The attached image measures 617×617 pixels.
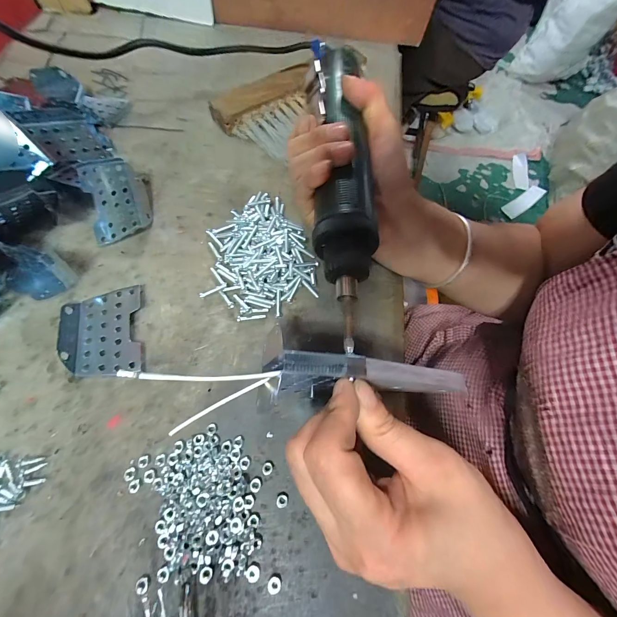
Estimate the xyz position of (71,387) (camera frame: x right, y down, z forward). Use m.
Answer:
(-0.169, 0.056, 0.211)

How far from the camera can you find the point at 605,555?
166mm

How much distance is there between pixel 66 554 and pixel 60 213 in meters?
0.260

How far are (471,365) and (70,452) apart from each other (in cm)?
36.5

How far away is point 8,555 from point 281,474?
6.41 inches

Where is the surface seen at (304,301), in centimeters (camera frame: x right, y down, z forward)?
(-0.3, -0.7, 24.7)

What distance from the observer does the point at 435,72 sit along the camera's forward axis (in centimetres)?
79.7

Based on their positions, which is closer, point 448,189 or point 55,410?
point 55,410

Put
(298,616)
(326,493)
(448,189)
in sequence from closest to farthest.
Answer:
(326,493) < (298,616) < (448,189)

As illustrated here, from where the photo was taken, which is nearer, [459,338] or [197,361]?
[197,361]

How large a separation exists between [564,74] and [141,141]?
245.6 centimetres

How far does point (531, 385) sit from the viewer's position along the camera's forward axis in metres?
0.220

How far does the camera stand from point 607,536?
0.164 m

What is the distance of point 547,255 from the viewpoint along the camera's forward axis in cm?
27.0

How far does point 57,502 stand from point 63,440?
3.6 cm

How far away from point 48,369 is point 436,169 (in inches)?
67.00

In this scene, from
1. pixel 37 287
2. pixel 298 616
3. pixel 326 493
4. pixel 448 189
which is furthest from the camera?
pixel 448 189

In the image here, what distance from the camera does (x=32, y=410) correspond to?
20.4 cm

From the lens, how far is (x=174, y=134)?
0.315 m

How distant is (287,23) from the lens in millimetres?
412

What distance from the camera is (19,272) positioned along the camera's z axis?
242 millimetres

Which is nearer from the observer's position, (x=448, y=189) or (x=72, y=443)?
(x=72, y=443)

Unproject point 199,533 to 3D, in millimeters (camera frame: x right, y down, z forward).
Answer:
(-64, 131, 177)
